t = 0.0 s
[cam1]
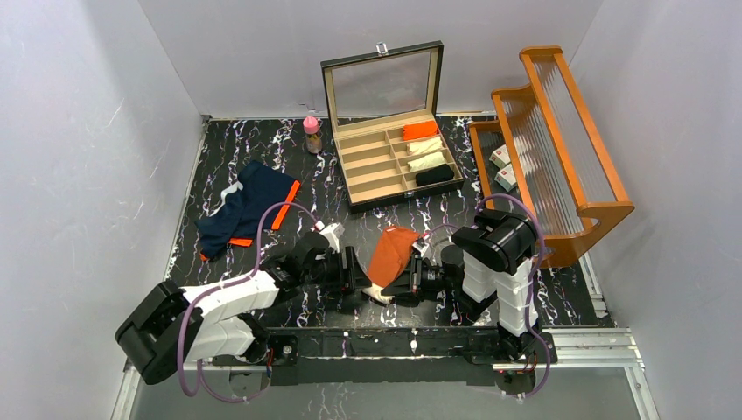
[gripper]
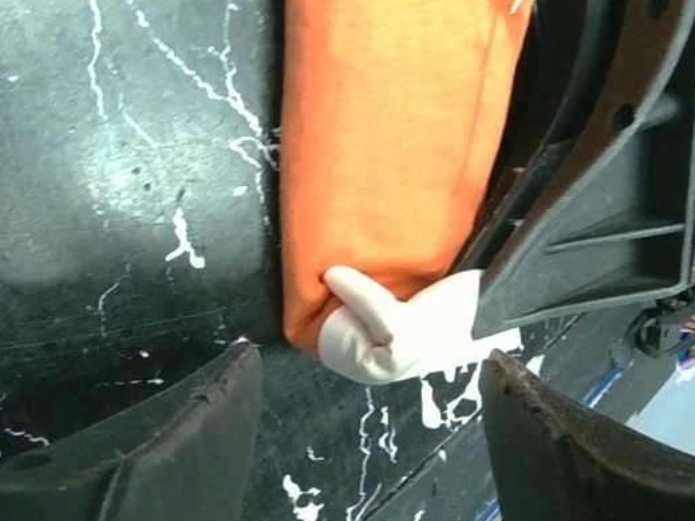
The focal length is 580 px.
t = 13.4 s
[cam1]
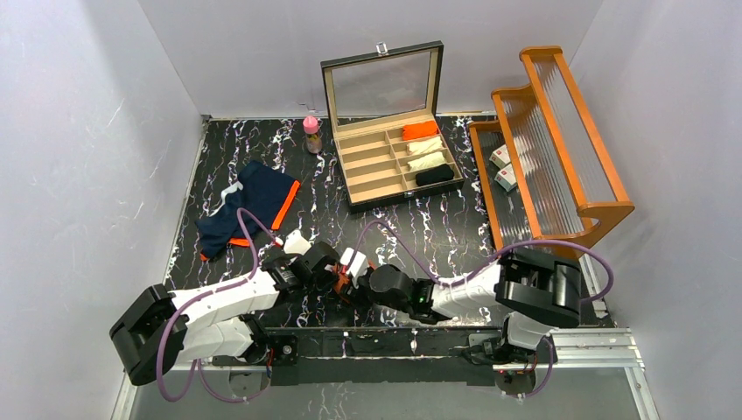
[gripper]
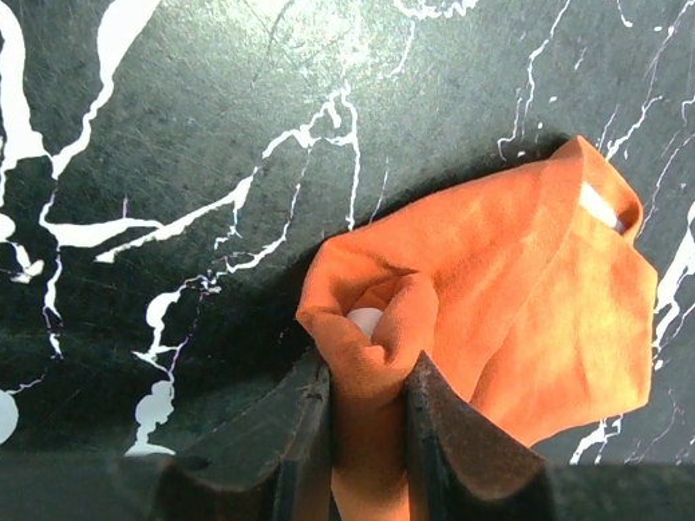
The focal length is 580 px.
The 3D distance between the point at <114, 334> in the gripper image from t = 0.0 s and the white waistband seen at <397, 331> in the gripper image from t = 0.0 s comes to 7.1 centimetres.
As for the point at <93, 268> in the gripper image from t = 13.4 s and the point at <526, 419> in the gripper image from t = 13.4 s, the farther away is the point at <526, 419> in the gripper image from t = 13.4 s.
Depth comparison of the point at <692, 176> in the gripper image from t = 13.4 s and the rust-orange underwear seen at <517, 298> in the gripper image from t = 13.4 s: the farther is the point at <692, 176> in the gripper image from t = 13.4 s.
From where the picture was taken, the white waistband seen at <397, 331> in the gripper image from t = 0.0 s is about 15.6 centimetres away.
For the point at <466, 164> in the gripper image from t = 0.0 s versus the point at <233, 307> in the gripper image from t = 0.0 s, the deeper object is the point at <466, 164> in the gripper image from t = 0.0 s.
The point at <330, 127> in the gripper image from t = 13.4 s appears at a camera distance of 13.6 centimetres.
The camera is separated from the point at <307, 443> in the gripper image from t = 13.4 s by 9.1 centimetres.
